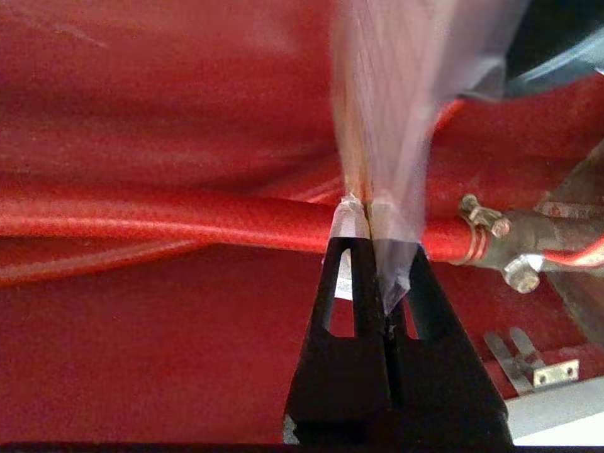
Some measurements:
How much distance separates the camera from the point at 214,315 (centimetres)? Round it. Answer: About 24 cm.
Camera-wise, the point at 232,398 or the point at 517,384, which is closer? Answer: The point at 232,398.
The point at 294,325 to the point at 171,321, how far (centimetres)? Round it. Answer: About 7 cm.
The point at 177,355 is how far from the camera (centimetres)? Round it. Answer: About 23 cm.
How far off is the point at 260,348 from whoever took this picture (centimetres)? Round it. Answer: About 24 cm.
Please report the distance between the lens and the point at 171,321. Report lengths in centimetres. Round it. Answer: About 24 cm.
